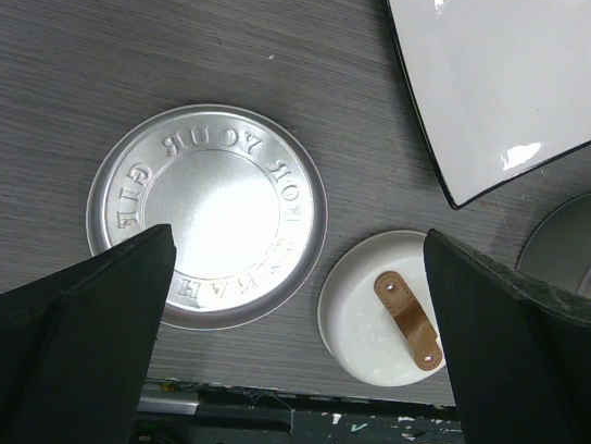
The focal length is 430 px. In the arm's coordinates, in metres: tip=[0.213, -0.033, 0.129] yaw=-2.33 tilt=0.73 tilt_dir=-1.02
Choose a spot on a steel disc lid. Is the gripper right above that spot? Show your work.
Steel disc lid: pixel (215, 171)
Where the gripper would land: (256, 180)
Offset right in the image ≈ -0.024 m
Offset up in the image ≈ 0.006 m
Image right, in the arm's axes = (cos(yaw), sin(yaw)) = (cos(-2.33), sin(-2.33)) = (-0.688, -0.725)
Image up, in the arm's axes = (-sin(yaw), cos(yaw)) = (0.725, -0.688)
Move = offset right * image right + offset up * image up = -0.024 * (-0.688, -0.725) + 0.006 * (0.725, -0.688) = (0.021, 0.013) m
New position = tip + move = (0.213, -0.033) + (0.021, 0.013) = (0.234, -0.020) m
Length of the move = sqrt(0.021^2 + 0.013^2) = 0.025 m
Lined up (within 0.02 m)? 0.025 >= 0.02, so no
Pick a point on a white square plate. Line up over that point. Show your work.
White square plate: pixel (523, 27)
Where the gripper would land: (256, 180)
Offset right in the image ≈ 0.167 m
Offset up in the image ≈ 0.096 m
Image right, in the arm's axes = (cos(yaw), sin(yaw)) = (cos(-2.33), sin(-2.33)) = (-0.688, -0.725)
Image up, in the arm's axes = (-sin(yaw), cos(yaw)) = (0.725, -0.688)
Move = offset right * image right + offset up * image up = 0.167 * (-0.688, -0.725) + 0.096 * (0.725, -0.688) = (-0.045, -0.187) m
New position = tip + move = (0.213, -0.033) + (-0.045, -0.187) = (0.168, -0.220) m
Length of the move = sqrt((-0.045)^2 + (-0.187)^2) = 0.192 m
Already lined up (within 0.02 m)? 0.192 >= 0.02, so no
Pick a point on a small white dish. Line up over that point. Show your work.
Small white dish: pixel (361, 334)
Where the gripper would land: (256, 180)
Offset right in the image ≈ 0.064 m
Offset up in the image ≈ -0.098 m
Image right, in the arm's axes = (cos(yaw), sin(yaw)) = (cos(-2.33), sin(-2.33)) = (-0.688, -0.725)
Image up, in the arm's axes = (-sin(yaw), cos(yaw)) = (0.725, -0.688)
Move = offset right * image right + offset up * image up = 0.064 * (-0.688, -0.725) + (-0.098) * (0.725, -0.688) = (-0.115, 0.021) m
New position = tip + move = (0.213, -0.033) + (-0.115, 0.021) = (0.098, -0.012) m
Length of the move = sqrt((-0.115)^2 + 0.021^2) = 0.117 m
Already lined up (within 0.02 m)? 0.117 >= 0.02, so no
